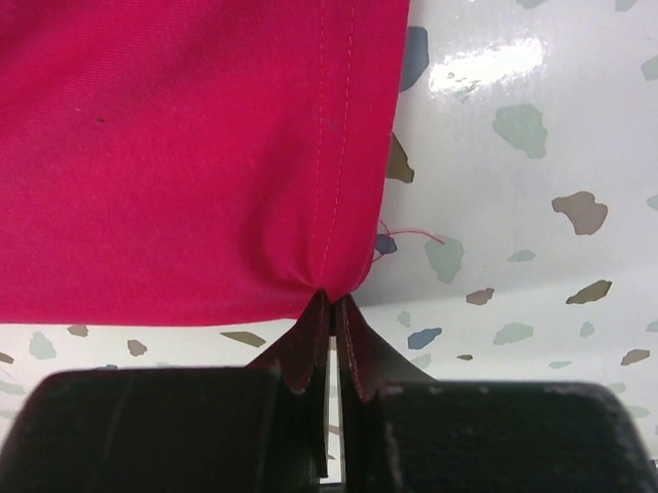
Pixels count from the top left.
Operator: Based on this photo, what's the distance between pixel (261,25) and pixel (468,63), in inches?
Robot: 2.0 inches
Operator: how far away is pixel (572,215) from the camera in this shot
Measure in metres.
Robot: 0.124 metres
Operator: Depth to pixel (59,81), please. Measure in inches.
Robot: 4.2 inches
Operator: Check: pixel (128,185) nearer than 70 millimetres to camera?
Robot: no
